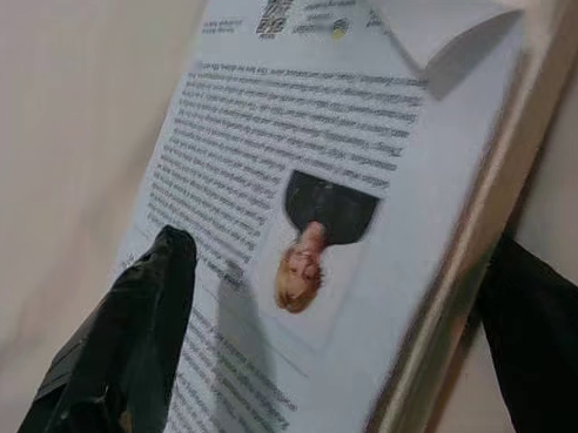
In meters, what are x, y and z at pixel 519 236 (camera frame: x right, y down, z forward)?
(0.045, 0.004, 0.096)

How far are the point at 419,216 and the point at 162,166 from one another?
0.380ft

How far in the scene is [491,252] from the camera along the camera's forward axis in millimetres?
86

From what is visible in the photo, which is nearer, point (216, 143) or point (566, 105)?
point (566, 105)

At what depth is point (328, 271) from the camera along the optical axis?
0.10 metres

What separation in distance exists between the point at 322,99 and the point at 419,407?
7.0cm

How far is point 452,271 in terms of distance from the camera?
0.08 meters

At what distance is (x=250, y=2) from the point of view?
160mm

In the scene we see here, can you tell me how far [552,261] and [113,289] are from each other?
7.9cm

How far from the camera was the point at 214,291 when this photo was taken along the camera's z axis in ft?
0.44

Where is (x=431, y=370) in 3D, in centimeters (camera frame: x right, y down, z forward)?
(2.6, 2.8, 8.9)

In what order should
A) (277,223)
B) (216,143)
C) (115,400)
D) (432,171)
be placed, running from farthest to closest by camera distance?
(216,143) > (277,223) > (432,171) > (115,400)

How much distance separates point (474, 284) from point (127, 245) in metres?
0.14

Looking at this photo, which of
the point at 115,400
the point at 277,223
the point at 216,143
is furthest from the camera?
the point at 216,143

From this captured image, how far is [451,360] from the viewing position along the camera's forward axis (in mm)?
98

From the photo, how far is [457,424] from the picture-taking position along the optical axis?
9.5cm

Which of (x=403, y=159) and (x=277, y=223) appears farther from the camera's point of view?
(x=277, y=223)

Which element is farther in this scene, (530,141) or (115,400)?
(530,141)

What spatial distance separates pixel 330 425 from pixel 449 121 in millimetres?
61

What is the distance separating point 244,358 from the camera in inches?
4.73

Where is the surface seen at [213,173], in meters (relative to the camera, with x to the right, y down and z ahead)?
(-0.023, -0.013, 0.148)

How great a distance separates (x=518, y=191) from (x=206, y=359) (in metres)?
0.09

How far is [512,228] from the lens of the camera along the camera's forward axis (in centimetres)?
9.7
